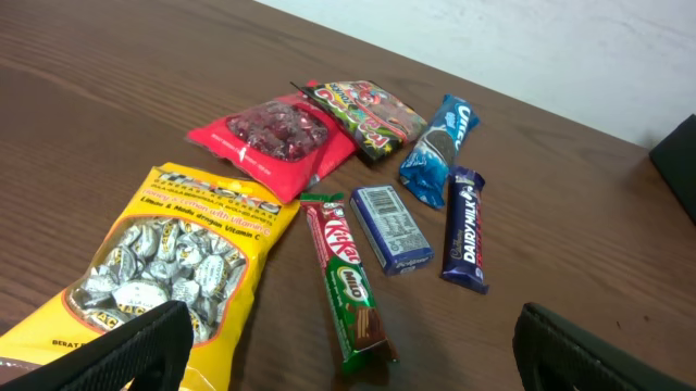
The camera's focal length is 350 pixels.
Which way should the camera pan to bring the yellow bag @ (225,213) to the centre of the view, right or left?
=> Left.
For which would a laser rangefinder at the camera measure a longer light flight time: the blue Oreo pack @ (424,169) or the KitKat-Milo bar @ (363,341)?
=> The blue Oreo pack.
